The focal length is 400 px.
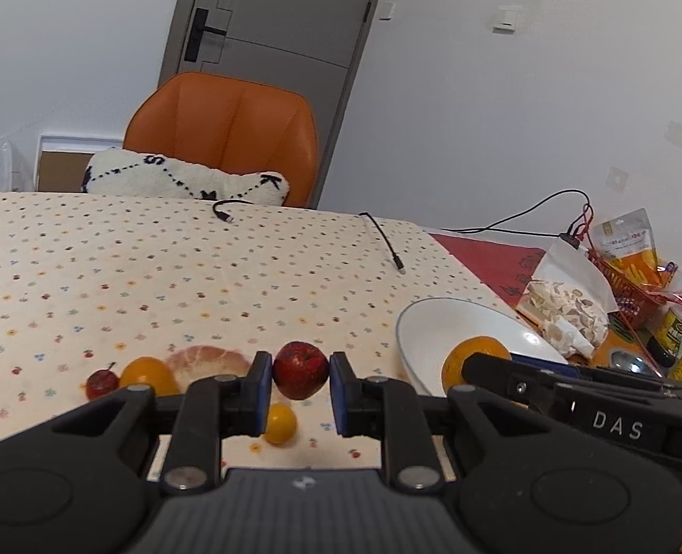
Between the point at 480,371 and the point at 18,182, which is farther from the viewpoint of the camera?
the point at 18,182

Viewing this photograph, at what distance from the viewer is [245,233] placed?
0.486 m

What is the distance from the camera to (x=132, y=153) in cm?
78.7

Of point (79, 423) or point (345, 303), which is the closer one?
point (79, 423)

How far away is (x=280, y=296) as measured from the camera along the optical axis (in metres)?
0.383

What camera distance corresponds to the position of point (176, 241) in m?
0.414

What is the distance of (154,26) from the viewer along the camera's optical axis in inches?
48.79

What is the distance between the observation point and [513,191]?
3.494 ft

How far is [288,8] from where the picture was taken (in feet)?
4.717

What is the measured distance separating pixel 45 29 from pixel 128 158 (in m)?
1.010

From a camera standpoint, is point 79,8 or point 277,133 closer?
point 277,133

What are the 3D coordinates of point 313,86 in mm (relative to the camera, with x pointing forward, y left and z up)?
(1698, 114, 886)

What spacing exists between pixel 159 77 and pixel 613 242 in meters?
1.668

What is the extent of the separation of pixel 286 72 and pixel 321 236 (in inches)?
54.42

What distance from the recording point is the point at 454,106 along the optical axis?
1.244 metres

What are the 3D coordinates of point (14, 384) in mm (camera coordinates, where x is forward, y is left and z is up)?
(185, 208, -73)

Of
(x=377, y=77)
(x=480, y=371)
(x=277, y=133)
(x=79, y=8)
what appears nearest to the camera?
(x=480, y=371)

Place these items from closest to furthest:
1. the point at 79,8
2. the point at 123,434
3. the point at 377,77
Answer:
the point at 123,434 → the point at 79,8 → the point at 377,77

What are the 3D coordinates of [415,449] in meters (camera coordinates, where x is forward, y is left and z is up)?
(0.072, -0.015, -0.034)

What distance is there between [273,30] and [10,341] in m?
1.683

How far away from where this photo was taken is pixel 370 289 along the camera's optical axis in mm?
453

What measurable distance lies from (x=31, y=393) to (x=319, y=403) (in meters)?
0.201

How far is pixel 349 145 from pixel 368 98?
24.4 centimetres
